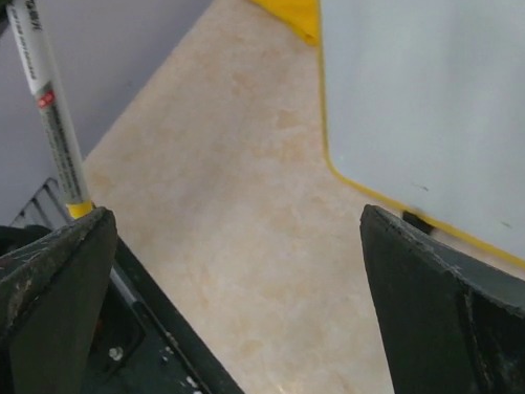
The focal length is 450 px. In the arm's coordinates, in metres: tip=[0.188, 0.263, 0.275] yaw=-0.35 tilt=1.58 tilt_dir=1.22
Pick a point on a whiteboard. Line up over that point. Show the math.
Whiteboard: pixel (507, 3)
Where the gripper would land: (438, 387)
Gap right in the picture ≈ 0.122 m
Gap up in the picture ≈ 0.151 m
Picture right, in the arm's axes = (cos(yaw), sin(yaw)) = (cos(-0.35), sin(-0.35)) = (0.939, -0.343)
Picture up, in the arm's axes = (-sin(yaw), cos(yaw)) = (0.343, 0.939)
Move = gap right × picture right + gap up × picture up = 0.122 × (0.939, -0.343) + 0.151 × (0.343, 0.939) = (0.166, 0.100) m
New position = tip + move = (0.188, 0.263) + (0.166, 0.100) = (0.354, 0.363) m
Length of the move = √(0.166² + 0.100²) = 0.194 m
Lined up before moving (within 0.02 m)? 0.194 ≥ 0.02, so no
